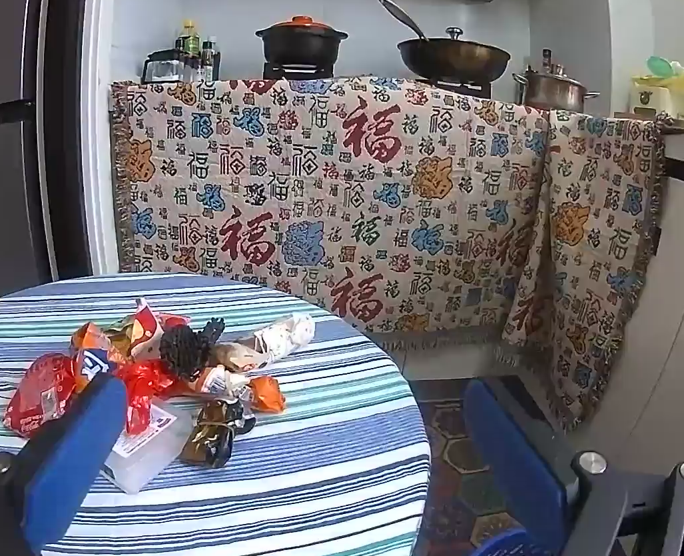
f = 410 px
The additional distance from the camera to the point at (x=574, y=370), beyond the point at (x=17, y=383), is 41.5 centimetres.
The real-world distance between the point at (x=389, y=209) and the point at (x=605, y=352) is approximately 54.4 centimetres.
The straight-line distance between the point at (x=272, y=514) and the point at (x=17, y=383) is 32.1 centimetres.
